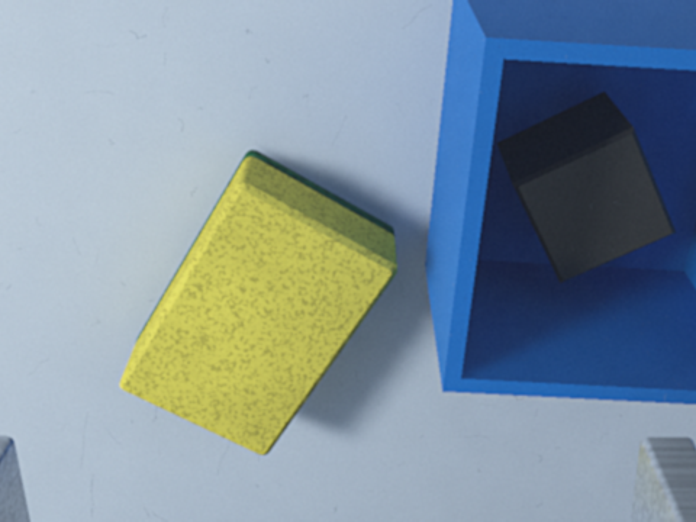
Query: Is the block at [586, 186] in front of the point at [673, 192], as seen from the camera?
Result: Yep
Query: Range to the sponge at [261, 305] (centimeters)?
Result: 31.2 centimeters
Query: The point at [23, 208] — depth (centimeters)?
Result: 33.3 centimeters
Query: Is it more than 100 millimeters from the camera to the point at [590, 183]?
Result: Yep
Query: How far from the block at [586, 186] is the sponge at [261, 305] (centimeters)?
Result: 11.3 centimeters
